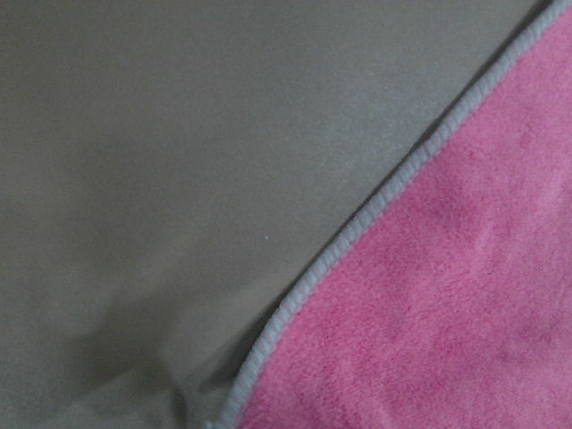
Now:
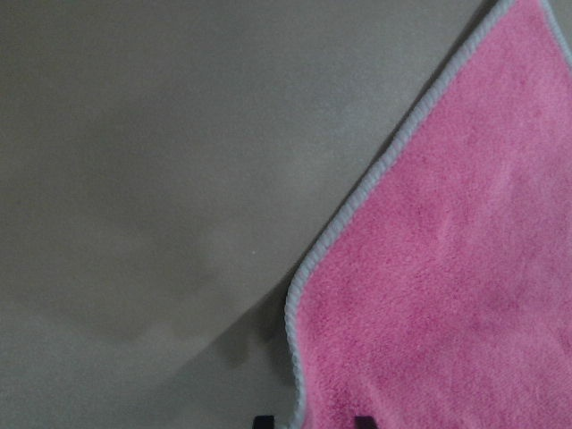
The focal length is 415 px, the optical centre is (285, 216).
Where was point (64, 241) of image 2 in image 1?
[39, 191]
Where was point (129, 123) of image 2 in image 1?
[135, 56]
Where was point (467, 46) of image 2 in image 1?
[532, 31]
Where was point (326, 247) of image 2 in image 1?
[350, 241]
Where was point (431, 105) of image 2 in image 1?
[485, 92]
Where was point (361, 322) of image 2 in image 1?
[379, 335]
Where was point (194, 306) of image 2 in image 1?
[188, 292]
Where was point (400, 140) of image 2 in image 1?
[447, 127]
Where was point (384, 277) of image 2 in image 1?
[411, 286]
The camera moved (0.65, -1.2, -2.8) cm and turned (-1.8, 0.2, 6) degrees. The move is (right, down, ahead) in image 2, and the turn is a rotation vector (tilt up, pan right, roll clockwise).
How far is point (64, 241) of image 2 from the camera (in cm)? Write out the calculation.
Same point in image 1: (39, 191)
Lens distortion: small
Without the rotation = (39, 191) rotated by (1.8, -0.2, -6) degrees = (35, 204)
Parallax in y = 204 - 241 = -37 px
Pixels from centre = 204 - 216 = -12 px
Depth = (focal length * move down - pixels from centre * move ahead) / parallax = (415 * (-1.2) - (-12) * (-2.8)) / (-37) = (-498 - 33.6) / (-37) = -531.6 / (-37) = 14.4 cm
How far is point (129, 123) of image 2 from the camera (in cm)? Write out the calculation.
Same point in image 1: (135, 56)
Lens distortion: small
Without the rotation = (135, 56) rotated by (1.8, -0.2, -6) degrees = (115, 58)
Parallax in y = 58 - 123 = -65 px
Pixels from centre = 58 - 216 = -158 px
Depth = (focal length * move down - pixels from centre * move ahead) / parallax = (415 * (-1.2) - (-158) * (-2.8)) / (-65) = (-498 - 442.4) / (-65) = -940.4 / (-65) = 14.5 cm
